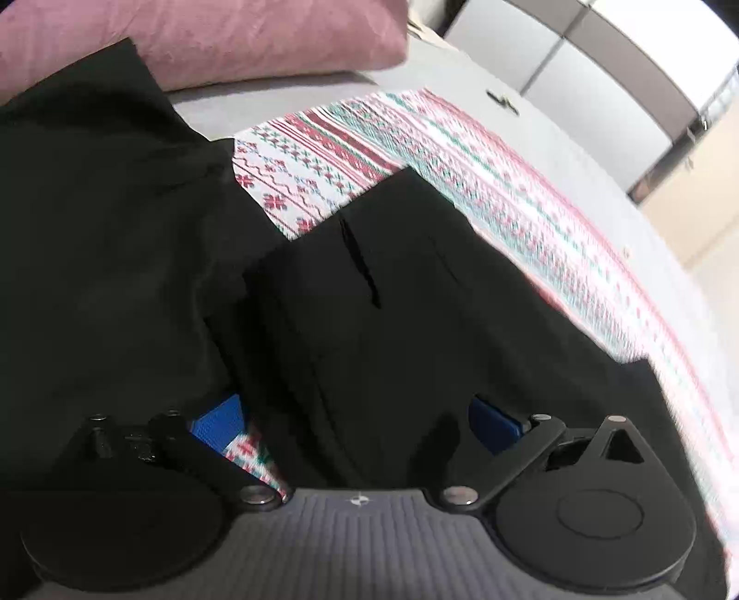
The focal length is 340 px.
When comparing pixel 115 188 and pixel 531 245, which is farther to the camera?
pixel 531 245

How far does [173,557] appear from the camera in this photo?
0.038 metres

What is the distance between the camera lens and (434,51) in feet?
2.359

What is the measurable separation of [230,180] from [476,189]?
239mm

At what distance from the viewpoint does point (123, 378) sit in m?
0.102

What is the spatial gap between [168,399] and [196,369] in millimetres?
17

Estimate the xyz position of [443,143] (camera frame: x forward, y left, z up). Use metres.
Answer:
(0.333, -0.088, 0.186)

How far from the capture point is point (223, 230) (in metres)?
0.146

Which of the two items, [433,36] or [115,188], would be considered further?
[433,36]

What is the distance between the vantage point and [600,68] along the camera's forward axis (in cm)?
107.2

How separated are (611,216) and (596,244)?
0.275m

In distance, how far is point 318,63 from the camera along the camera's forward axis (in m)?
0.266

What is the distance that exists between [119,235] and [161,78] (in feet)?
0.493

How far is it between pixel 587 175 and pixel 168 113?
0.883m

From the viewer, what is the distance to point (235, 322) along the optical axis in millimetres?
138

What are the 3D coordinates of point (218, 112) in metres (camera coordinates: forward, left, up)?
(0.217, 0.114, 0.159)

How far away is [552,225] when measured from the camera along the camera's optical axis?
347 millimetres

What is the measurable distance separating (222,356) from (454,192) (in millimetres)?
241

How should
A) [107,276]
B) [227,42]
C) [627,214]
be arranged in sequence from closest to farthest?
[107,276] → [227,42] → [627,214]

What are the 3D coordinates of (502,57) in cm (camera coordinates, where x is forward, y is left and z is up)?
(134.6, -76.0, 139.3)

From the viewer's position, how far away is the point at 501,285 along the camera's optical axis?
21.9 cm

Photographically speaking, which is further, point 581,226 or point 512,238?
point 581,226

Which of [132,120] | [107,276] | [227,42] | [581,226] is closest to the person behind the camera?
[107,276]
